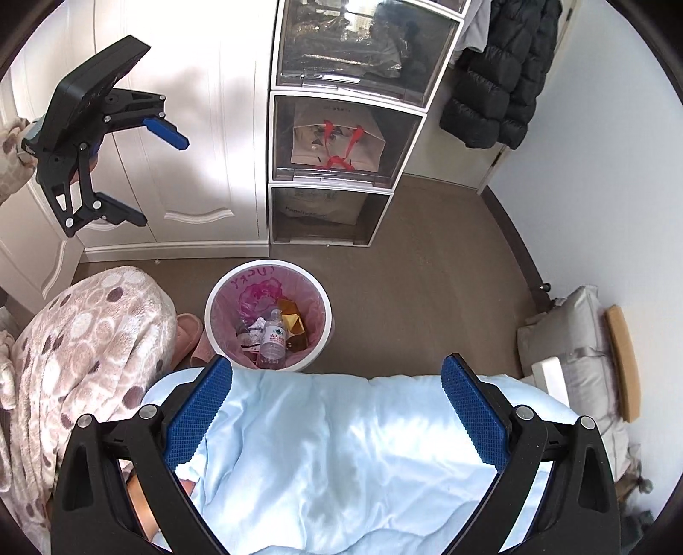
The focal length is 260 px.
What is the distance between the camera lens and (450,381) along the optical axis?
0.326 feet

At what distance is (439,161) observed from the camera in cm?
122.5

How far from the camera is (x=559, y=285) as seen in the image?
2.935 ft

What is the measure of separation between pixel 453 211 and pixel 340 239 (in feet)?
2.285

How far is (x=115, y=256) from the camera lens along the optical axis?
75.3 centimetres

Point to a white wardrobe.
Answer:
[183,128]

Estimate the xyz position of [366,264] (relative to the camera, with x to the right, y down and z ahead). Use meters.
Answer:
(0.113, -0.082, 0.972)

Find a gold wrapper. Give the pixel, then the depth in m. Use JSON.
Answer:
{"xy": [292, 322], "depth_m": 0.634}

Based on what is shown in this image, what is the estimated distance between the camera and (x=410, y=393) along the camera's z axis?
284 mm

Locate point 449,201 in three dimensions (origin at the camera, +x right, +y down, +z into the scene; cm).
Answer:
(62.0, -46.1, 129.0)

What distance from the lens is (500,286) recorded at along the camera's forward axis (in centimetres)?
104.9

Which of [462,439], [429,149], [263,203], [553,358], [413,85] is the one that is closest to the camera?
[462,439]

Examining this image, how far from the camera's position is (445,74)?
0.739m

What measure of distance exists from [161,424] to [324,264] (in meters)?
0.888

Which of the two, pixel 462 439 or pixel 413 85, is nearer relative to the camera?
pixel 462 439

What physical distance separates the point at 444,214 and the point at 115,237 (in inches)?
57.46

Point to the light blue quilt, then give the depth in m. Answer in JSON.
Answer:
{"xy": [341, 461], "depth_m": 0.224}

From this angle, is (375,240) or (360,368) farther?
(375,240)

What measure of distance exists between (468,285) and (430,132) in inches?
29.56

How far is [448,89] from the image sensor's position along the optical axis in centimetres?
80.6
